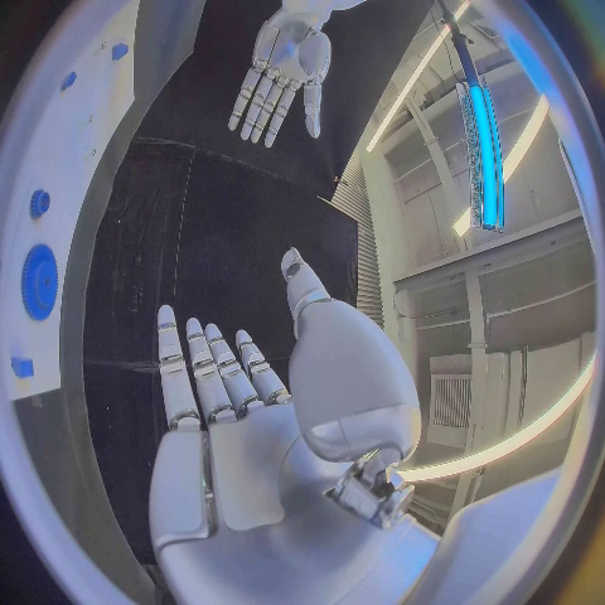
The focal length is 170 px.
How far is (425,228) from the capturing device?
6.692 ft

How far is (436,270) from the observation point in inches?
56.21

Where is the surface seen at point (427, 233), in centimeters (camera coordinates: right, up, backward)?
(195.5, 81.7, -201.7)

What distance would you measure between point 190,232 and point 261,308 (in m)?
0.408

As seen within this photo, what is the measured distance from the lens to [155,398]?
20.80 inches

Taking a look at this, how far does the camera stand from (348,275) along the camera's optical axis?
40.56 inches

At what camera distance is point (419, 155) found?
5.859 ft

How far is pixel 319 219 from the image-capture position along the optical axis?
0.933m

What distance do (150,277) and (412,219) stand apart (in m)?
3.033

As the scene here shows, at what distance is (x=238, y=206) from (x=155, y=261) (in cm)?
41.6

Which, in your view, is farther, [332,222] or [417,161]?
[417,161]

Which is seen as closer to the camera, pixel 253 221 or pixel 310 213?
pixel 253 221

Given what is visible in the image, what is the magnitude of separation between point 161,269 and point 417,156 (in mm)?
3140

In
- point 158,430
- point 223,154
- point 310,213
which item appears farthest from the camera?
point 310,213

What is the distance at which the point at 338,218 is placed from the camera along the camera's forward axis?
1015 mm

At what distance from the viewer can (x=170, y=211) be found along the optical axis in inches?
22.49

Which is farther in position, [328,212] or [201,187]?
[328,212]

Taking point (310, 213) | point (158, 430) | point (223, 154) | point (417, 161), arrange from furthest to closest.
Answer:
point (417, 161) > point (310, 213) > point (223, 154) > point (158, 430)

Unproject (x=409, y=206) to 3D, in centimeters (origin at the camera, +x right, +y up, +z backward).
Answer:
(177.7, 122.1, -218.9)

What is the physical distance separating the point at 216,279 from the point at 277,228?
1.153 feet

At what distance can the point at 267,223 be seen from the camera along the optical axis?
0.772 meters

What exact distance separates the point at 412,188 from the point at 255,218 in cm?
264.6

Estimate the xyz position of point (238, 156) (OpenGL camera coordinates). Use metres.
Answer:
(-0.285, 0.570, -0.689)
